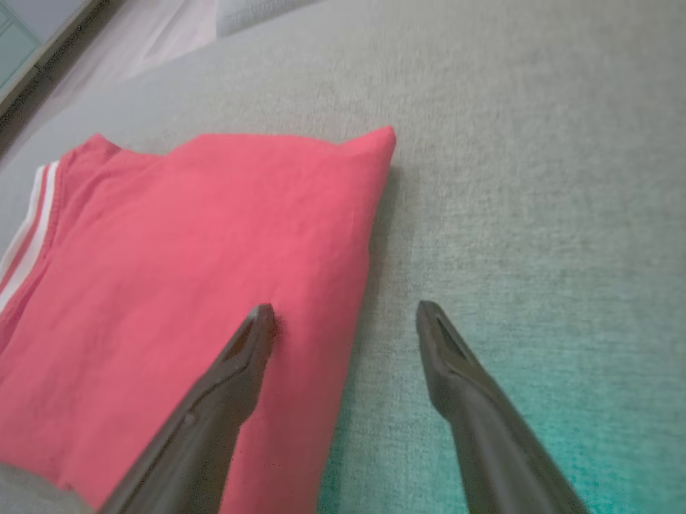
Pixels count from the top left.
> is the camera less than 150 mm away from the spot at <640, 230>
Yes
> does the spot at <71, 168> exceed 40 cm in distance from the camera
No
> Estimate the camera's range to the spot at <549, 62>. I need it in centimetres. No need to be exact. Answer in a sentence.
Measured from the camera, the spot at <549, 62> is 15 cm away.
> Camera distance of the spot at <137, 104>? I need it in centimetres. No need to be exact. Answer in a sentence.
The spot at <137, 104> appears at a camera distance of 32 cm.
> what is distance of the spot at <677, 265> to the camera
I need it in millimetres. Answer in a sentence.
Relative to the camera, the spot at <677, 265> sits at a depth of 97 mm.
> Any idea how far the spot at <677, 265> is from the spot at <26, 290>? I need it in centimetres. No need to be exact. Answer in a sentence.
The actual distance between the spot at <677, 265> and the spot at <26, 290> is close to 27 cm.
